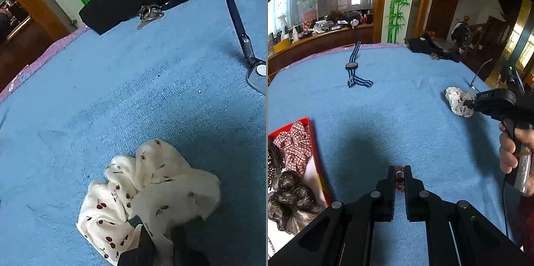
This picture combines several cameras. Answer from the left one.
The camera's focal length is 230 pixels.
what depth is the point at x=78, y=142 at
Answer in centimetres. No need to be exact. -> Depth: 23 cm.
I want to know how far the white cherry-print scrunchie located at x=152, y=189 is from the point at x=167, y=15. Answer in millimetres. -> I'd say 283 mm.
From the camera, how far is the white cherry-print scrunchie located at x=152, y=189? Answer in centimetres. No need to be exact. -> I'd estimate 11 cm.
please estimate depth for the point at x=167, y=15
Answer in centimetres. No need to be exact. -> Approximately 30 cm.
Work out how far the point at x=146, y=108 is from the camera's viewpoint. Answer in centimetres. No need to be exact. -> Roughly 21 cm.
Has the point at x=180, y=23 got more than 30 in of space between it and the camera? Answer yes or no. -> No.
